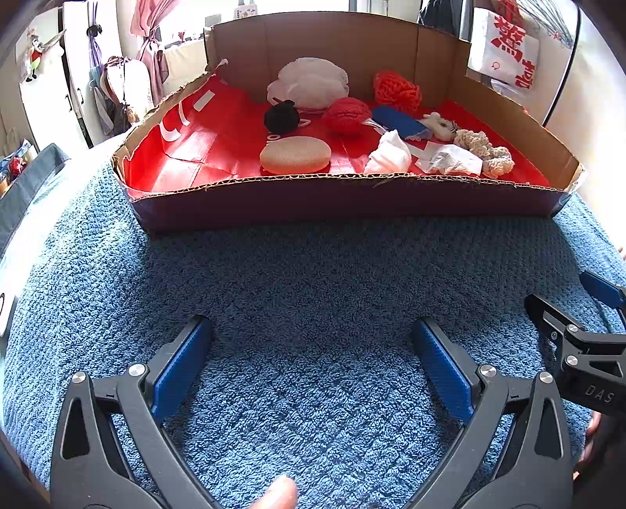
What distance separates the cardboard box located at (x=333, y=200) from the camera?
4.6 inches
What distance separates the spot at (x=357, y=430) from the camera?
2.9 inches
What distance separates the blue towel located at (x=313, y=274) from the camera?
4.7 inches
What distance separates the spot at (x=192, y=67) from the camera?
49.7 inches
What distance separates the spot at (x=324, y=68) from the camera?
8.6 inches
